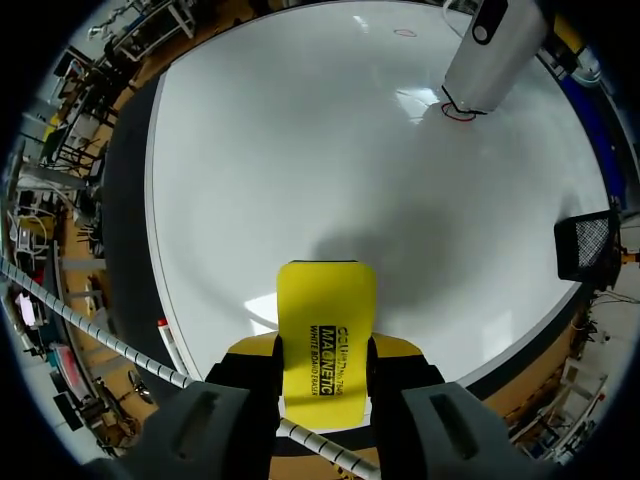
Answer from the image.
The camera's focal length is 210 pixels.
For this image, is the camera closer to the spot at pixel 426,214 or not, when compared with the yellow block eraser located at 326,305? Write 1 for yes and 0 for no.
0
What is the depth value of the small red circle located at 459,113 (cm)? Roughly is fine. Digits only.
16
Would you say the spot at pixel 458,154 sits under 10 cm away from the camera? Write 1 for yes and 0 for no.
0
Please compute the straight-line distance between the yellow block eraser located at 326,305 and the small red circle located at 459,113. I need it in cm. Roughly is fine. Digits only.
23
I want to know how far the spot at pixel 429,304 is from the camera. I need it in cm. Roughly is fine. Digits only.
15
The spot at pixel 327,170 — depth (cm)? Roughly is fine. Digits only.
16
